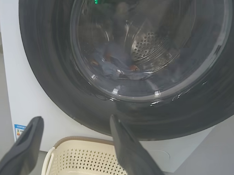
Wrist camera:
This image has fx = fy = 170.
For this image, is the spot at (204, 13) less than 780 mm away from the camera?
Yep
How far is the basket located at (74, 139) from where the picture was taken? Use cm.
Approx. 50.3 cm
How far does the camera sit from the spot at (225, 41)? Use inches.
Approx. 14.3 in
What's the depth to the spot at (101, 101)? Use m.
Approx. 0.416 m
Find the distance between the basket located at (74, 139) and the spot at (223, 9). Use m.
Approx. 0.466 m
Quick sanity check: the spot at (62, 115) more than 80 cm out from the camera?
Nope
